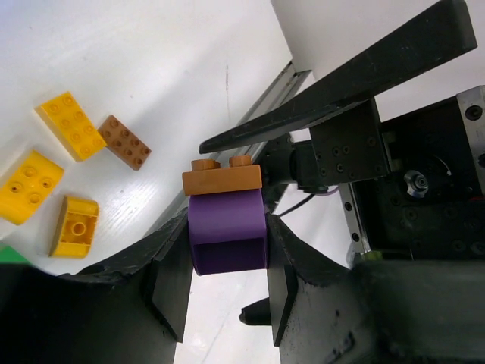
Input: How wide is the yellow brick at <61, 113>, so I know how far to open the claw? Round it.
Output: 4 cm
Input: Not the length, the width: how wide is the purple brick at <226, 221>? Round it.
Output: 3 cm
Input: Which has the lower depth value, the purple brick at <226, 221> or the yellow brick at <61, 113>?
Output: the purple brick
